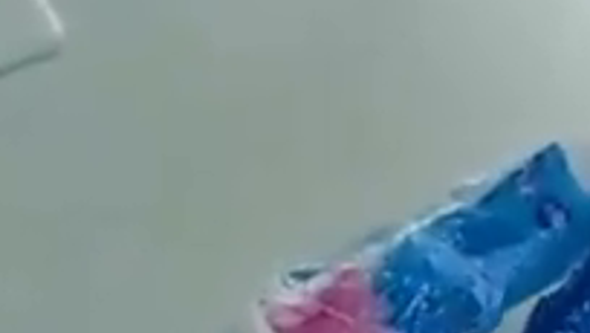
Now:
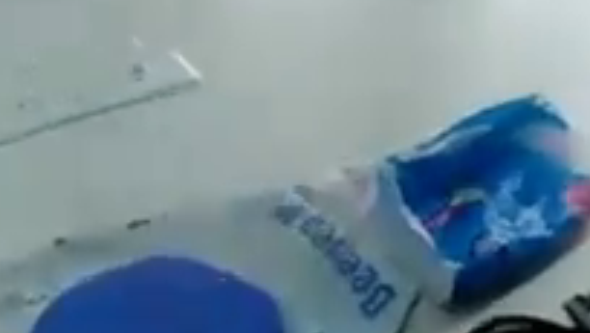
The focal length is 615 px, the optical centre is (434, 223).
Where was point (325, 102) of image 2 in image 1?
[226, 135]
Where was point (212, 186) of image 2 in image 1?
out of view
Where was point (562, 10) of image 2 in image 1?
out of view
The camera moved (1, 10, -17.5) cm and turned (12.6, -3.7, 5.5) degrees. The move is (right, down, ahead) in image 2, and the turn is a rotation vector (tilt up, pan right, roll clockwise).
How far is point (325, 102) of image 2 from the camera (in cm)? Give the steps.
Match in image 1: (226, 135)
Lens distortion: too large to triangulate
Estimated depth ≈ 38.8 cm
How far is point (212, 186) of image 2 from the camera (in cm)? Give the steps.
Match in image 1: out of view, so can't triangulate
Estimated depth ≈ 31.2 cm
